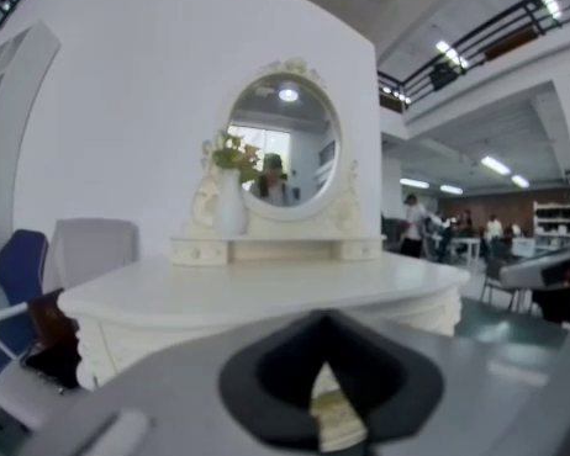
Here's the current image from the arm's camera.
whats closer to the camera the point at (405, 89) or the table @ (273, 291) The table @ (273, 291).
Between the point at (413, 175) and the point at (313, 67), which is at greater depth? The point at (413, 175).
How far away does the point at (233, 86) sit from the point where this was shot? 621 mm.
